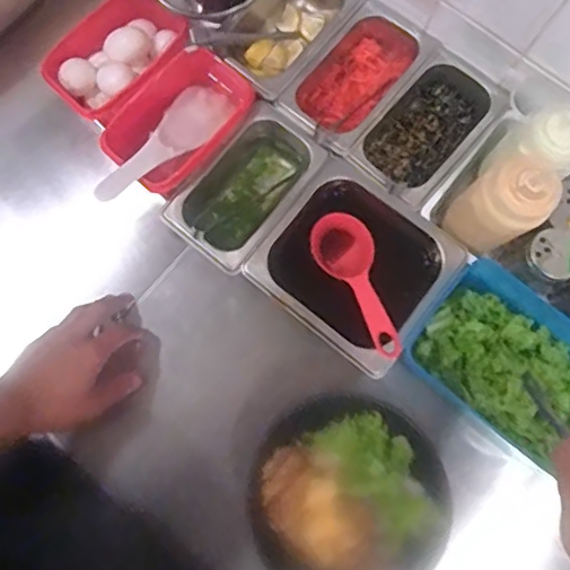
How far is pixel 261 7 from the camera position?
29.13 inches

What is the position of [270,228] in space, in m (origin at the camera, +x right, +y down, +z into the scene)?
(-0.017, -0.063, 0.664)

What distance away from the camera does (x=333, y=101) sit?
0.737 m

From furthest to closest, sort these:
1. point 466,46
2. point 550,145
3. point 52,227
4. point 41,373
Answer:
point 52,227 > point 466,46 > point 41,373 > point 550,145

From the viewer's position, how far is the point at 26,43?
80.8 centimetres

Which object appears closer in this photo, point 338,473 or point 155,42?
point 338,473

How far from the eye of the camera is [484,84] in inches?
27.34

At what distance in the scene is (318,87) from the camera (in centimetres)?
73.1

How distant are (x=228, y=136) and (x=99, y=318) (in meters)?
0.237

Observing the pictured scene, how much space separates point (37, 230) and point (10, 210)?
0.041 metres

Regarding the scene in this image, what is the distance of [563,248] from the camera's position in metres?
0.631

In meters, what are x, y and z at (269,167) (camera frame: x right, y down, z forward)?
(-0.020, -0.139, 0.722)

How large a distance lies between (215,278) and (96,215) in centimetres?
19.5

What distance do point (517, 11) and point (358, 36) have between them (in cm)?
20.0

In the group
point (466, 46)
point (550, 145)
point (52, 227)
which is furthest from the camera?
point (52, 227)

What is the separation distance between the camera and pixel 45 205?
0.763 meters

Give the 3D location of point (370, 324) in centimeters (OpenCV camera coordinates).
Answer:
(8.4, 3.5, 65.3)

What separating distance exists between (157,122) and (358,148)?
235mm

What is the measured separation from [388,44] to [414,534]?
1.741 ft

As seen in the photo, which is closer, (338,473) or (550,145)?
(550,145)

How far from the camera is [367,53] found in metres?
0.737

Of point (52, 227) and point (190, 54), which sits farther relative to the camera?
point (52, 227)

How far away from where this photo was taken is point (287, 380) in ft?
2.368
